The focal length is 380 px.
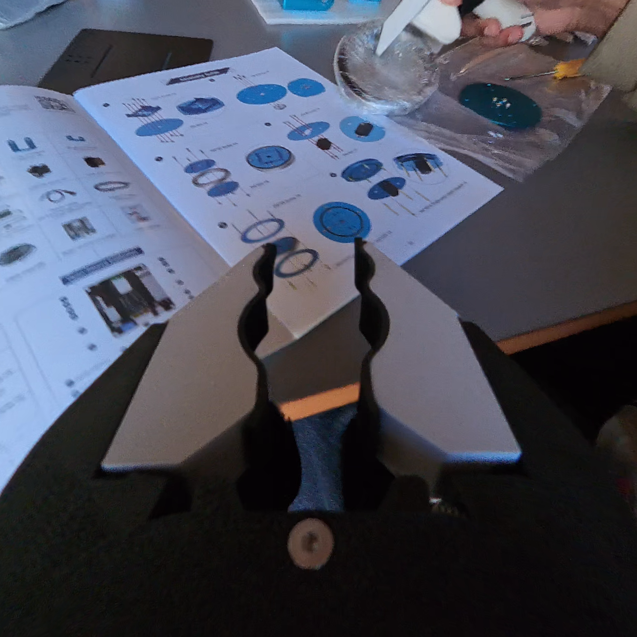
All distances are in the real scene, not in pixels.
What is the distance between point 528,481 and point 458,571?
22 mm

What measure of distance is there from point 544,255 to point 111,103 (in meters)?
0.349

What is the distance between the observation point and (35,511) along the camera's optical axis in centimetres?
6.0

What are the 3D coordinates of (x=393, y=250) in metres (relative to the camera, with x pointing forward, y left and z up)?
(0.239, -0.049, 0.046)

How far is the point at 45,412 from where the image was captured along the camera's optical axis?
0.156 metres

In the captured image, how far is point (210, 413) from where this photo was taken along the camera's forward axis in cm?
7.3

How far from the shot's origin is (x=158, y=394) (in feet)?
0.252

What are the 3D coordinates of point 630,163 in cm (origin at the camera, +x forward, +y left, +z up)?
(32.2, -27.9, 14.0)

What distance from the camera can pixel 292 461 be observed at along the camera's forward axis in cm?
12.4

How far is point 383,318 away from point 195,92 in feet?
1.044

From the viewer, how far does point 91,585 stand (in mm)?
50

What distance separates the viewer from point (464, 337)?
91 millimetres

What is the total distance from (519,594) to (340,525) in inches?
0.89

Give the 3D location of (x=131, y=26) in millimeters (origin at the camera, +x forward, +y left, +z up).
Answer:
(372, 199, 313)

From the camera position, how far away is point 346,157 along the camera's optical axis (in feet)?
0.938

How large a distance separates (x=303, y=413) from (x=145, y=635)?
0.145 m

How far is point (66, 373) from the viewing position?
0.538 feet

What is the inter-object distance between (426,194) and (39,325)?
0.249 metres
